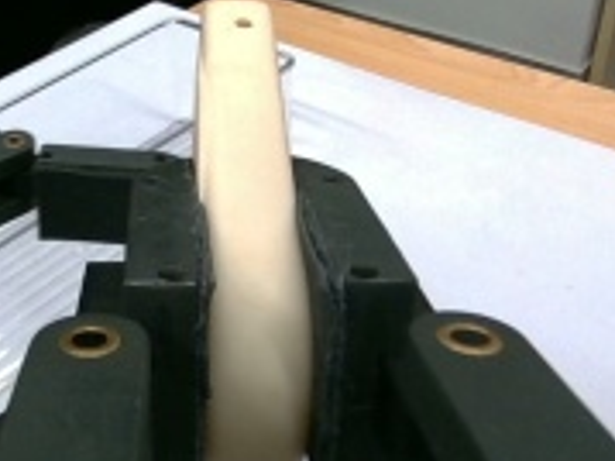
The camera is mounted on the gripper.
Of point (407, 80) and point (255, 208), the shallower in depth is point (255, 208).
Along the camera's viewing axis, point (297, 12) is 640 mm out.
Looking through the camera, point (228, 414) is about 82 mm away.
